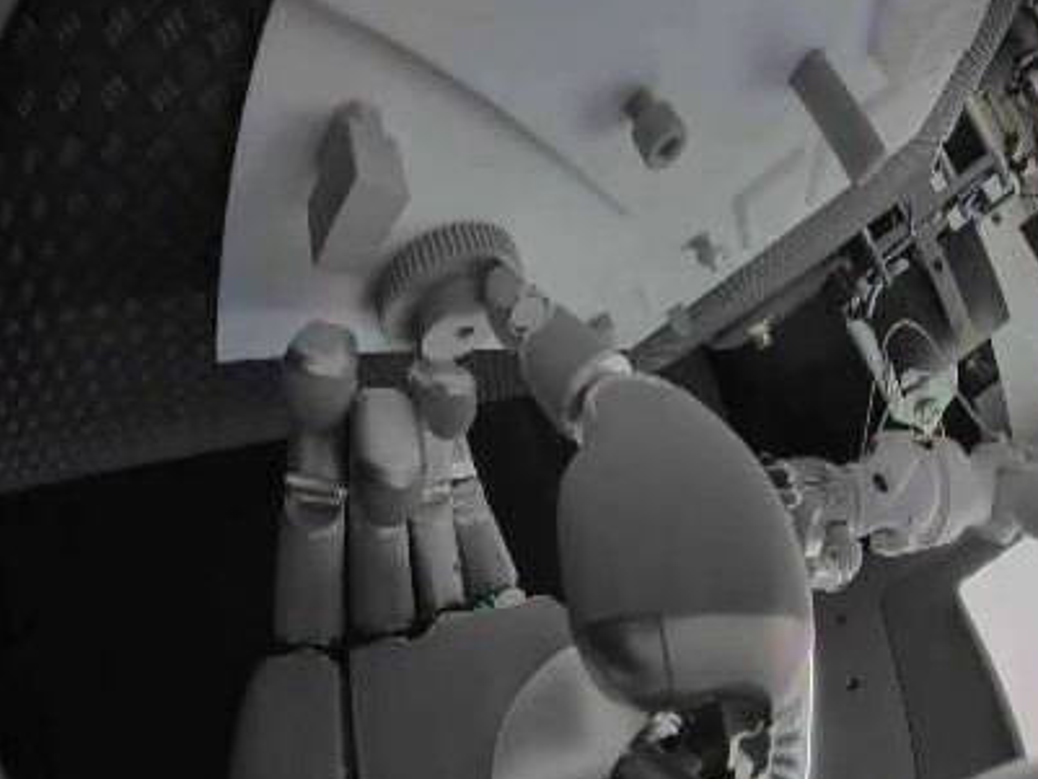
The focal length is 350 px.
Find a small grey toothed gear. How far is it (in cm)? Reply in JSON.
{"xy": [464, 247], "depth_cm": 10.6}
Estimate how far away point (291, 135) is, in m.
0.06
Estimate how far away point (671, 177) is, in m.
0.12
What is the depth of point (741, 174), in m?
0.15
